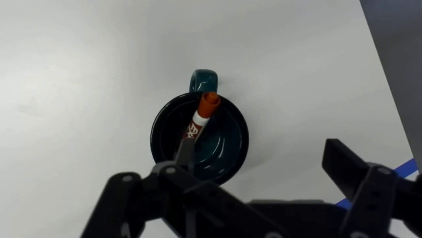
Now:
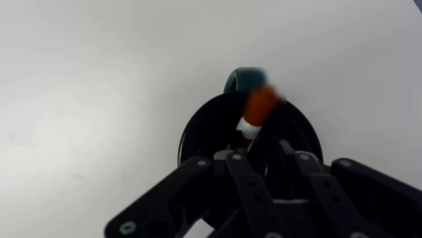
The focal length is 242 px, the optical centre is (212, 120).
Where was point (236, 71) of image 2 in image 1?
[196, 72]
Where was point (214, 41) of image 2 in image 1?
[185, 35]
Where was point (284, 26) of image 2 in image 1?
[244, 24]
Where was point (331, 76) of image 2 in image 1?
[277, 69]
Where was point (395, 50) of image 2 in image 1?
[331, 49]
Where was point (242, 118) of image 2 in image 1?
[196, 112]
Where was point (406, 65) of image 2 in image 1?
[338, 63]
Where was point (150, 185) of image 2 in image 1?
[130, 148]
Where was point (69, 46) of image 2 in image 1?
[61, 33]
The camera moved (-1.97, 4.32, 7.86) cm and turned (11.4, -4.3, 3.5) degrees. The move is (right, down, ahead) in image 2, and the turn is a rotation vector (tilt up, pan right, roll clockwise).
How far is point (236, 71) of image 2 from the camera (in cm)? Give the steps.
Match in image 1: (196, 72)
Lens distortion: small
Corrected for the turn = (196, 72) rotated by (-11.4, 4.3, -3.5) degrees = (213, 121)
Disparity in y = 121 - 71 = 50 px
Pixels from centre = 121 - 120 = 1 px
Depth = (focal length × move down - pixels from centre × move ahead) / disparity = (242 × 4.32 - 1 × 7.86) / 50 = (1045.44 - 7.86) / 50 = 1037.58 / 50 = 20.8 cm
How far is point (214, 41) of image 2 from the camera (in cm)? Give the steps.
Match in image 1: (185, 35)
Lens distortion: small
Corrected for the turn = (185, 35) rotated by (-11.4, 4.3, -3.5) degrees = (201, 88)
Disparity in y = 88 - 41 = 47 px
Pixels from centre = 88 - 120 = -32 px
Depth = (focal length × move down - pixels from centre × move ahead) / disparity = (242 × 4.32 - (-32) × 7.86) / 47 = (1045.44 - (-251.52)) / 47 = 1296.96 / 47 = 27.6 cm
